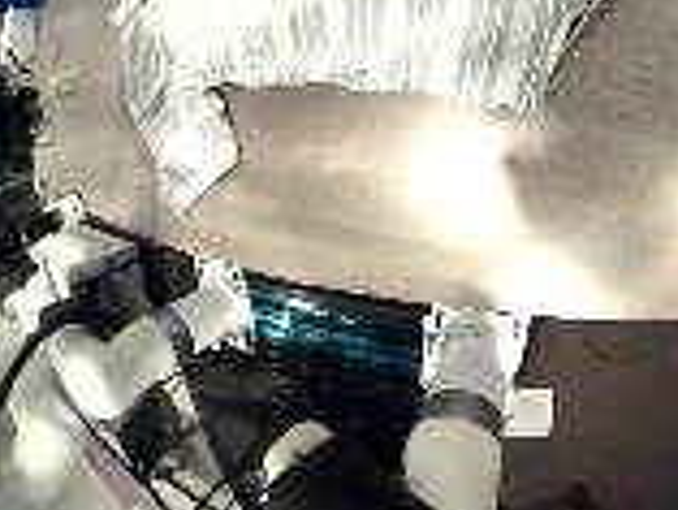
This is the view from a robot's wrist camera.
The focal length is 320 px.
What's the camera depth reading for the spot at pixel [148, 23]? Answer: 0.403 m
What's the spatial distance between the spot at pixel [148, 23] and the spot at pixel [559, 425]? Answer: 1.790 m
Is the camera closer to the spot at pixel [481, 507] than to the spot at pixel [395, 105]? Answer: yes
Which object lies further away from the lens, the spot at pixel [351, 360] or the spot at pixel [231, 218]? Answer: the spot at pixel [351, 360]
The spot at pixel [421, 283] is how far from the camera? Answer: 0.335 m
